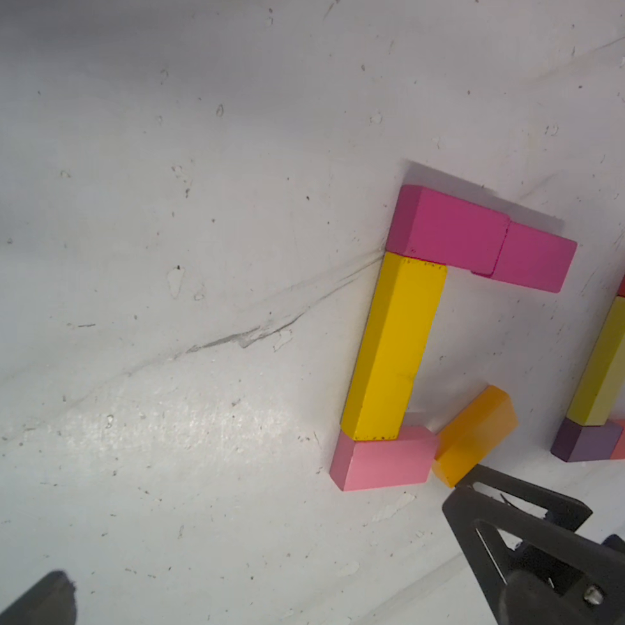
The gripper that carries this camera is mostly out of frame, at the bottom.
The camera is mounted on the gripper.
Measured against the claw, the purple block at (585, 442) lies right.
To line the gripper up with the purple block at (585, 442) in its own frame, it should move 21.8 centimetres to the right and 11.2 centimetres down.
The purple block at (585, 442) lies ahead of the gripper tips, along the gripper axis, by 19.5 centimetres.
